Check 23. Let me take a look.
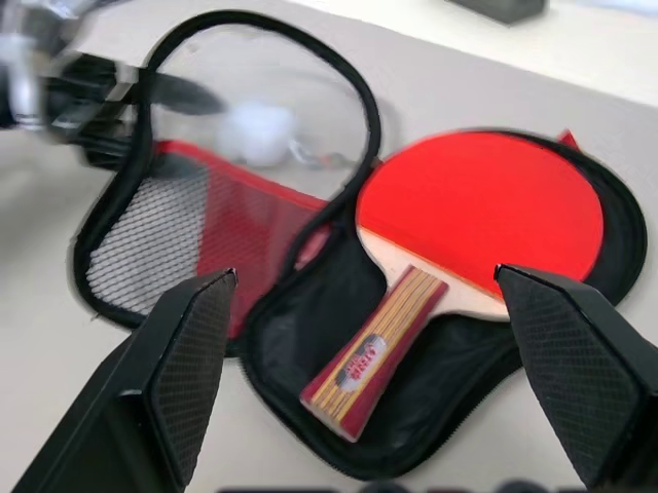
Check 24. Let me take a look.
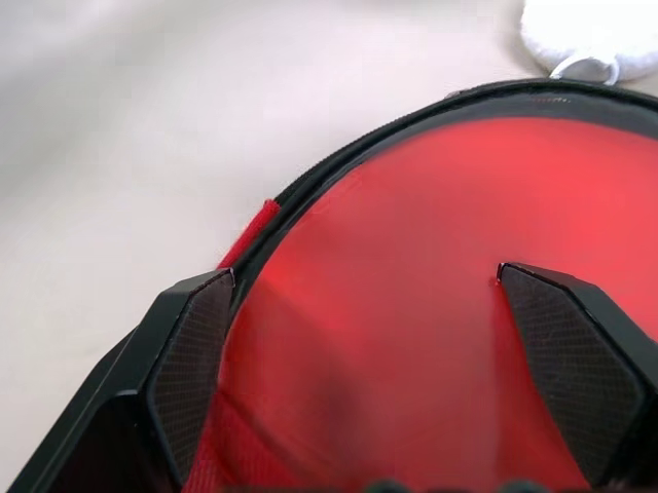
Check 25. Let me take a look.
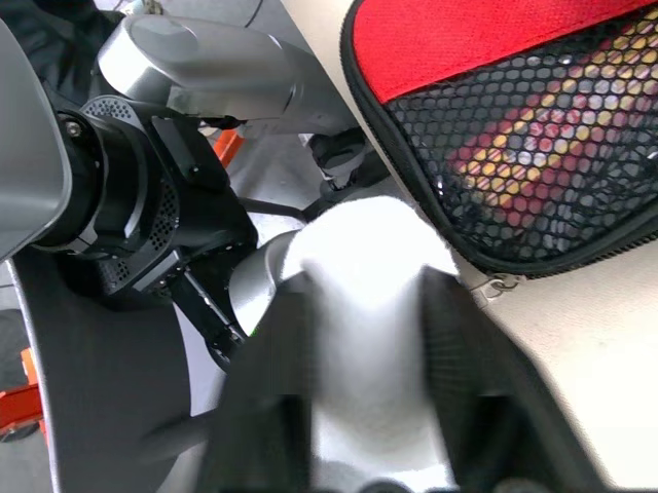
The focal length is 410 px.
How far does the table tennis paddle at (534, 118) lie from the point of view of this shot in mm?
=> 132 millimeters.
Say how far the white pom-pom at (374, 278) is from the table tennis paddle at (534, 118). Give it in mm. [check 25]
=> 87 millimeters.
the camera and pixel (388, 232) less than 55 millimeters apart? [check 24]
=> No.
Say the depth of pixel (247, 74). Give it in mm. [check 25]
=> 334 millimeters.
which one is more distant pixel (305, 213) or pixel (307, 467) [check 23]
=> Pixel (305, 213).
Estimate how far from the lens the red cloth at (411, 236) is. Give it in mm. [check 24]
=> 106 millimeters.
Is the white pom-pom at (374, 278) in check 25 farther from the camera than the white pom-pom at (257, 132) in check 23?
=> No.
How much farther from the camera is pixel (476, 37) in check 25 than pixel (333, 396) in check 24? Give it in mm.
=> 46 millimeters.
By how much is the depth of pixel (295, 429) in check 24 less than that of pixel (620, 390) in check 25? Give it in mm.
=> 54 millimeters.
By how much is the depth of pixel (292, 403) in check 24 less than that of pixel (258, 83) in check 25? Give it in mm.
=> 257 millimeters.
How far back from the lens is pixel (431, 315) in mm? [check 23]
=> 215 millimeters.
